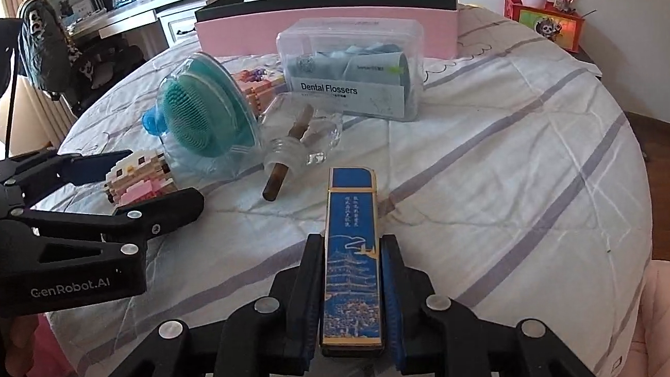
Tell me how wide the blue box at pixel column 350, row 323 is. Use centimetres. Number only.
1.7
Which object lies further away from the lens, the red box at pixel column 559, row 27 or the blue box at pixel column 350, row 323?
red box
